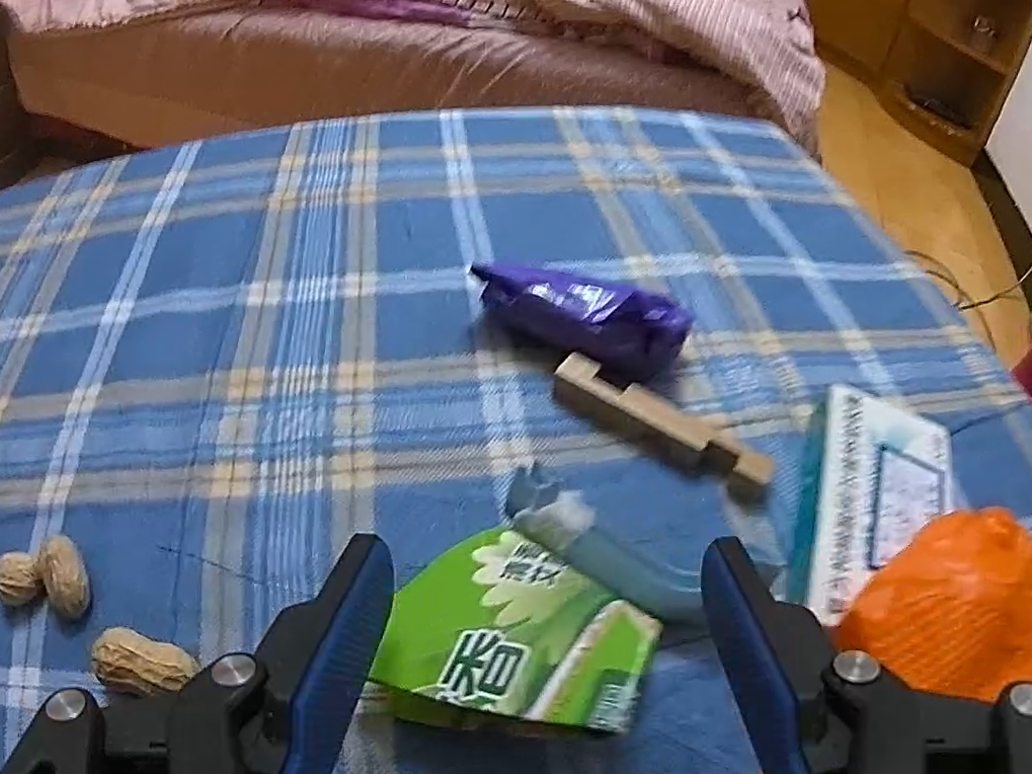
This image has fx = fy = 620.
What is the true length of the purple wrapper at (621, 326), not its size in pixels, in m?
close to 0.076 metres
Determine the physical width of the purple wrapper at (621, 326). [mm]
It measures about 25 millimetres.
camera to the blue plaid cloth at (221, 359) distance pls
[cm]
The camera is 19.8 centimetres from the blue plaid cloth at (221, 359).
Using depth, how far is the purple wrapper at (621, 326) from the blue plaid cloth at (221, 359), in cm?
Around 14.0 centimetres, point to point.
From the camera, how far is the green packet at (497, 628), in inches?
4.7 inches.
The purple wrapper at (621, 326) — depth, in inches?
7.8 inches from the camera.
